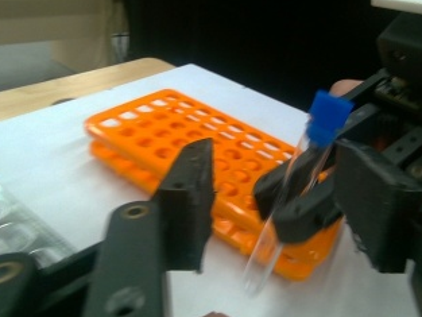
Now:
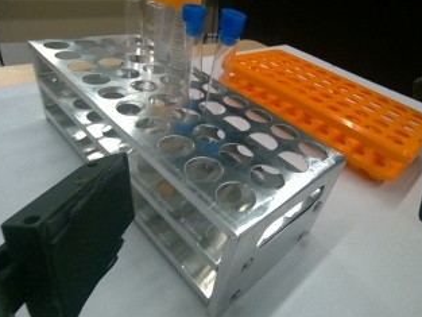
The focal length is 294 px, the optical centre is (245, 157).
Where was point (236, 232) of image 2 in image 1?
out of view
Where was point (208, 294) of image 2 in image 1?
out of view
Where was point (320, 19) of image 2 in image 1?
[238, 19]
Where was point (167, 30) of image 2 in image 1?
out of view
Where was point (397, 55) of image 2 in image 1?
[316, 57]
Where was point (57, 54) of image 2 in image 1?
out of view
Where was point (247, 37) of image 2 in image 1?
[163, 38]
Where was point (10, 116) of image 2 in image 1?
out of view
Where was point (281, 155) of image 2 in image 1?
out of view
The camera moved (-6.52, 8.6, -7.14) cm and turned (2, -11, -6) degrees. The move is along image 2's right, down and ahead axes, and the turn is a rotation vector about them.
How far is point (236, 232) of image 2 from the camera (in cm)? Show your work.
Match in image 1: out of view, so can't triangulate
Depth by eye ≈ 12.2 cm
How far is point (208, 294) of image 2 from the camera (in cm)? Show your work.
Match in image 1: out of view, so can't triangulate
Depth by eye ≈ 16.1 cm
